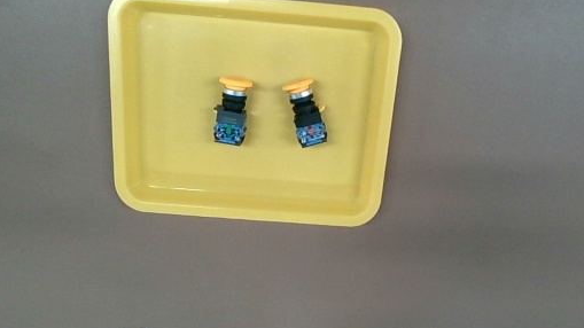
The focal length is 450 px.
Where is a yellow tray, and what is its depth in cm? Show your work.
Pixel: (173, 39)
Opposite edges: (112, 96), (390, 120)
Span in pixels = sqrt((390 - 112)^2 + (120 - 96)^2) = 279 px
Actual span ≈ 33.1 cm
Depth = focal length * actual span / span in pixels = 450 * 33.1 / 279 = 53.4 cm
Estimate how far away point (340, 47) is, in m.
0.53
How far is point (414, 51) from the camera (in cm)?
53.5
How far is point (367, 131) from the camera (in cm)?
56.0
